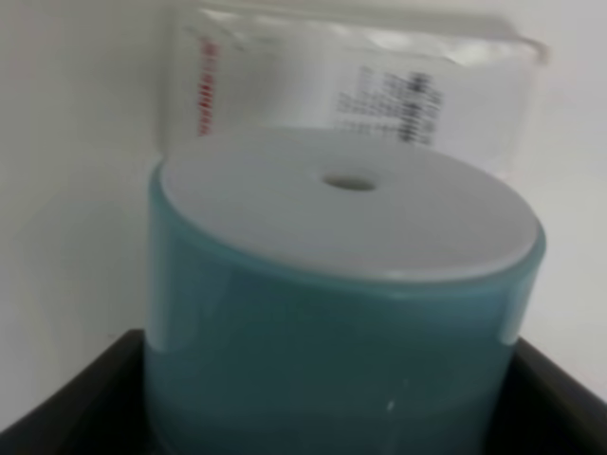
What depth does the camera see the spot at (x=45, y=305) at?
29.3 centimetres
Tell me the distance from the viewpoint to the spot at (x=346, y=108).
24.6 centimetres
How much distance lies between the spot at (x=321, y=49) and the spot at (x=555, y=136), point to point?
11.4 centimetres
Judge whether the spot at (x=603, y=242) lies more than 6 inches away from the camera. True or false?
True
